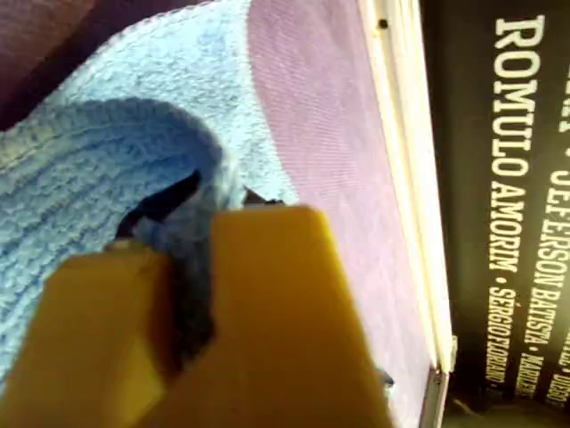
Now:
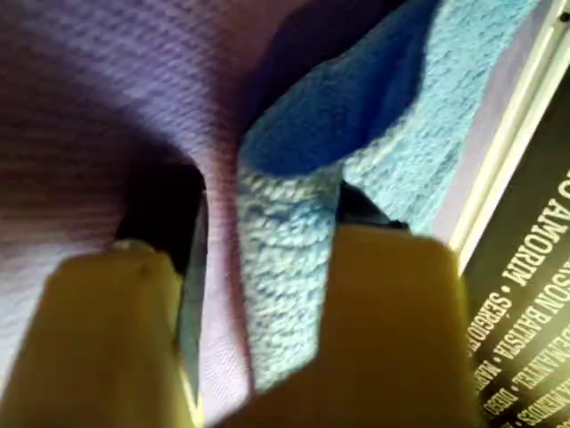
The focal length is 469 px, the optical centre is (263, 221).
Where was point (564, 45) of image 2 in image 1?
[400, 48]
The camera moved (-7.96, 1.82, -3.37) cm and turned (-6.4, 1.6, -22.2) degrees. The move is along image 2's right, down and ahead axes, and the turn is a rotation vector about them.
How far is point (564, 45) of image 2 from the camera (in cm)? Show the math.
Same point in image 1: (400, 48)
Lens distortion: small
Without the rotation = (400, 48) rotated by (6.4, -1.6, 22.2) degrees = (459, 55)
Parallax in x = 459 - 564 = -105 px
Pixels from centre = 459 - 263 = 196 px
Depth = (focal length * move right - pixels from centre * move ahead) / parallax = (469 * (-7.96) - 196 * (-3.37)) / (-105) = (-3733.24 - (-660.52)) / (-105) = -3072.72 / (-105) = 29.3 cm
